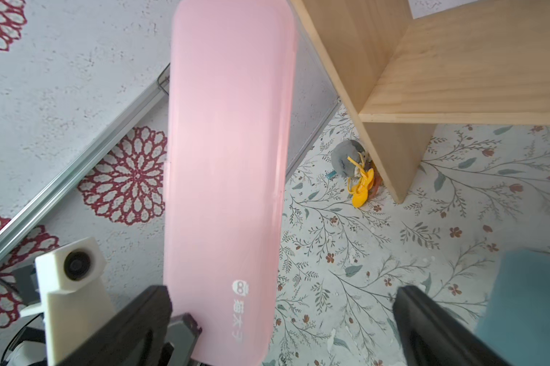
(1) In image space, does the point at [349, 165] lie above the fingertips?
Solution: yes
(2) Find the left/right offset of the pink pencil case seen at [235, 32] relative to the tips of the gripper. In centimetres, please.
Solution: left 2.7
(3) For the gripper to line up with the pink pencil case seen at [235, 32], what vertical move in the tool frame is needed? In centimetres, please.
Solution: up 8.7
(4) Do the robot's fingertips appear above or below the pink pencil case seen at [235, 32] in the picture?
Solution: below
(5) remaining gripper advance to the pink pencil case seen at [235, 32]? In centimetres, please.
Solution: 8.9
